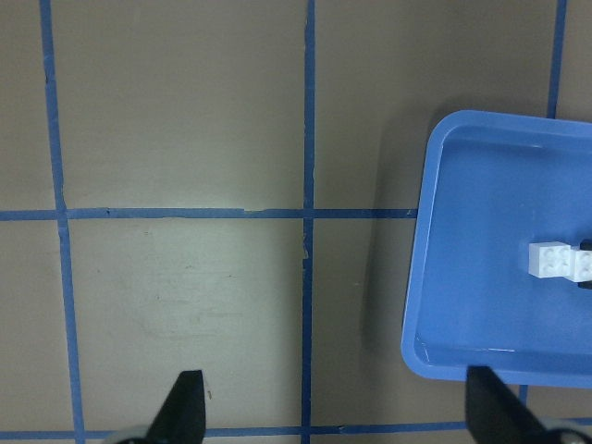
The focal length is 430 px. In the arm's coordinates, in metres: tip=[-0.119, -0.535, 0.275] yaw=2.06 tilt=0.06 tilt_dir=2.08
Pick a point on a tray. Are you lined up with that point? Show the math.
Tray: at (481, 231)
Spot straight below the gripper: (297, 250)
Error right in the image ~ 0.190 m
Error up in the image ~ 0.013 m
Image right, in the arm's axes = (cos(yaw), sin(yaw)) = (cos(2.06), sin(2.06)) = (-0.470, 0.883)
Image up, in the arm's axes = (-sin(yaw), cos(yaw)) = (-0.883, -0.470)
Move = error right * image right + error up * image up = 0.190 * (-0.470, 0.883) + 0.013 * (-0.883, -0.470) = (-0.101, 0.162) m
New position = tip + move = (-0.119, -0.535) + (-0.101, 0.162) = (-0.220, -0.373) m
Length of the move = sqrt((-0.101)**2 + 0.162**2) = 0.191 m
Lined up (within 0.02 m)? 0.191 >= 0.02, so no
